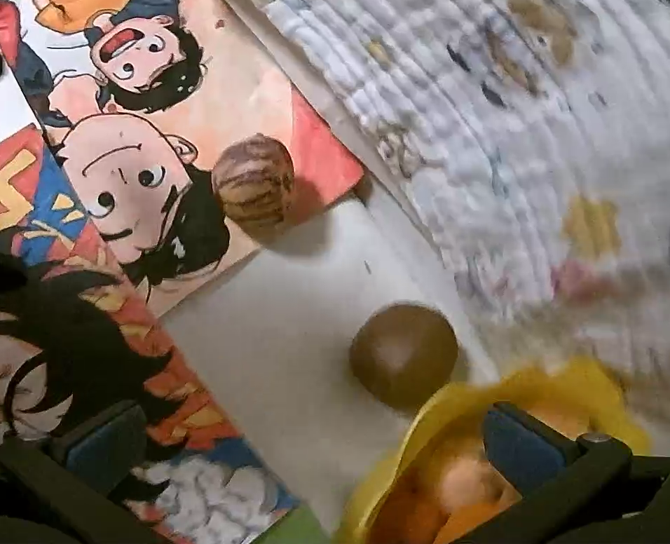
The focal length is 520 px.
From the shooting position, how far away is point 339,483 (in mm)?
282

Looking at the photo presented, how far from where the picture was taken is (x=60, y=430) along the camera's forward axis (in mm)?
232

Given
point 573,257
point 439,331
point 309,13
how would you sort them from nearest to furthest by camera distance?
point 573,257 → point 309,13 → point 439,331

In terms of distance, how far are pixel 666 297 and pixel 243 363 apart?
21.4 cm

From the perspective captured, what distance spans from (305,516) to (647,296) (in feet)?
0.68

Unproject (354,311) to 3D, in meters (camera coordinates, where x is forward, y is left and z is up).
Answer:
(0.317, -0.012, -0.024)

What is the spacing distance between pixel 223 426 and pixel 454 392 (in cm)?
12.6

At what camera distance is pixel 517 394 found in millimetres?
237

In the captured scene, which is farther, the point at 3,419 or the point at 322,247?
the point at 322,247

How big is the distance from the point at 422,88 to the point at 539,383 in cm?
15.0

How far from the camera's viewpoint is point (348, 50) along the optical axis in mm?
246

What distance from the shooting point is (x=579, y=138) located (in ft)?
0.59

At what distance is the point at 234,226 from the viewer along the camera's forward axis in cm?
30.4

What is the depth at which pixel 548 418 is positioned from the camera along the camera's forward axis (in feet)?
0.77

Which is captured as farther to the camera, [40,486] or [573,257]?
[573,257]

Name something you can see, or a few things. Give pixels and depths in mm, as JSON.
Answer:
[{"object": "striped round fruit", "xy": [253, 184], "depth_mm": 268}, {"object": "brown round fruit", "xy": [403, 355], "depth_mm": 276}, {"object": "yellow bowl", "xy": [420, 429], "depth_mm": 199}, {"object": "quilted blanket", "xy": [553, 8], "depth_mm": 159}]

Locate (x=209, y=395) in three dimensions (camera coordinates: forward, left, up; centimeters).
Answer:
(26.5, 6.6, -6.5)

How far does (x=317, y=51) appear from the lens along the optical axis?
25.8 cm
